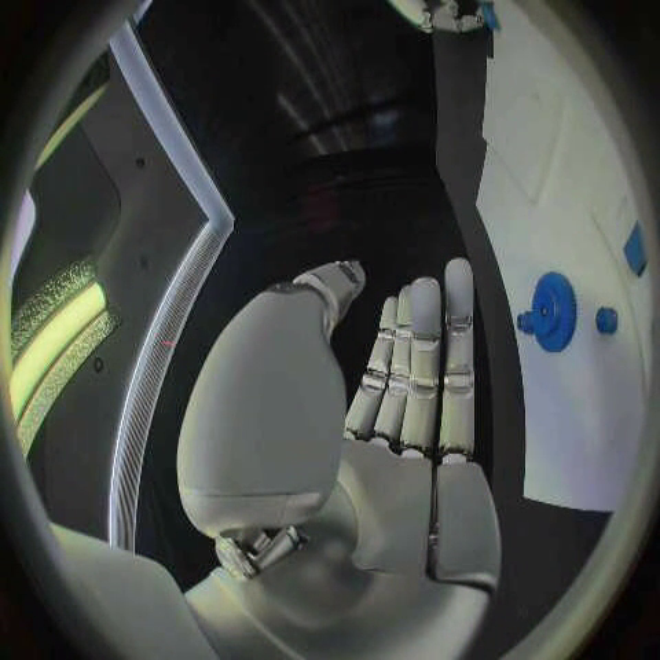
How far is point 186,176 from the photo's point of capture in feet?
3.325

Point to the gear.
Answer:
(553, 311)

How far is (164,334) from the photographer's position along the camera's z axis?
1023 mm

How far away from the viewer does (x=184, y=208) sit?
3.547 feet
